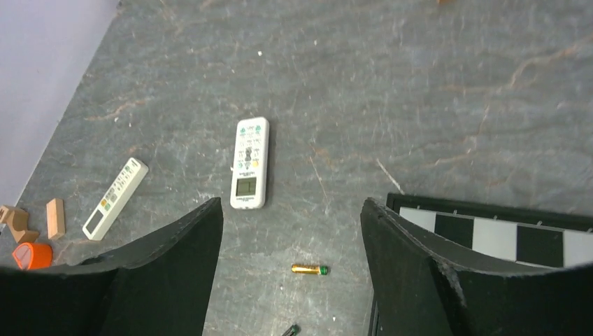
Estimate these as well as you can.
Estimate the camera's range to the gold battery.
A: 2.249 m B: 1.225 m C: 0.668 m D: 0.364 m
Answer:
D
Quick question, how long is the slim white remote control at x=249, y=161?
A: 0.240 m B: 0.072 m C: 0.131 m
Answer:
C
